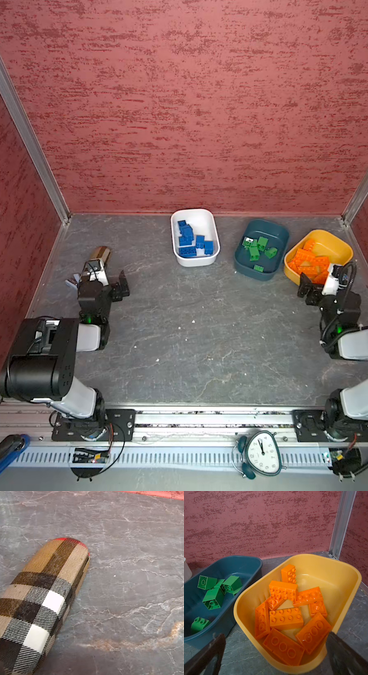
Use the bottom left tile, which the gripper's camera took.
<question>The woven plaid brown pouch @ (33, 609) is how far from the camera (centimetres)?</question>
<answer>18.1 cm from the camera.</answer>
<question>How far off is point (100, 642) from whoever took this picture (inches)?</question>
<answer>Roughly 8.2 in.</answer>
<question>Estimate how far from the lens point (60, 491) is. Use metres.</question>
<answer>Looks like 0.382 m.</answer>
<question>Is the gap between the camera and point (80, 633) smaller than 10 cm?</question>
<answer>No.</answer>
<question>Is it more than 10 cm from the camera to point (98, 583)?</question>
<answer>Yes.</answer>
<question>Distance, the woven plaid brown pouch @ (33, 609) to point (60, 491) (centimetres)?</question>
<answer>About 27.5 cm, straight-line.</answer>
